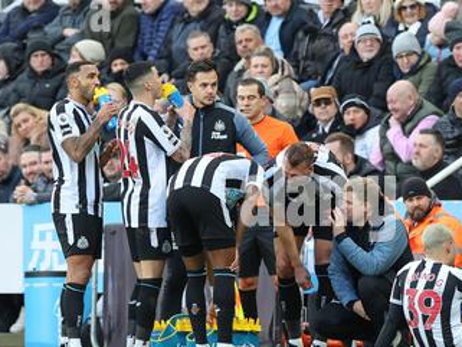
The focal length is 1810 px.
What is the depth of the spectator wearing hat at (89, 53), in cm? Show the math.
Edges: (69, 53), (105, 53)
Actual span: about 36.2 cm
Apparent span = 105 - 69 = 36 px
Distance from the camera = focal length * actual span / apparent span = 1810 * 36.2 / 36 = 1820.1 cm
